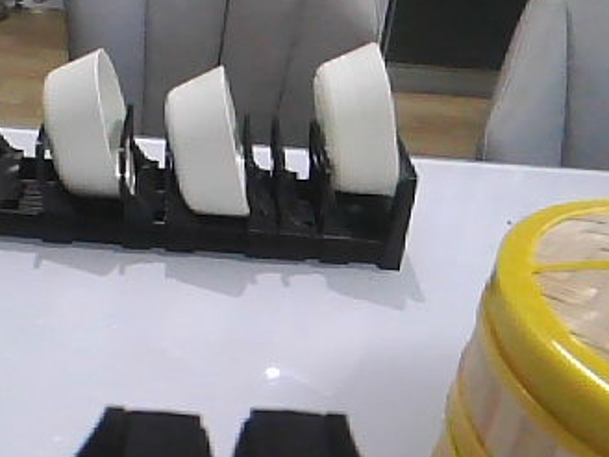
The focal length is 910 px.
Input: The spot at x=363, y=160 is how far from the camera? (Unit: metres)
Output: The camera is 0.690 metres from the spot at x=363, y=160.
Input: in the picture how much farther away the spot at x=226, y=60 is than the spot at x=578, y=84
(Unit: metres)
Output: The spot at x=226, y=60 is 0.439 metres farther back.
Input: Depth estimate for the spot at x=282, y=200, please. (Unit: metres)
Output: 0.740 metres from the camera.
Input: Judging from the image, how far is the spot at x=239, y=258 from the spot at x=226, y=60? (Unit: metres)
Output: approx 0.877 metres
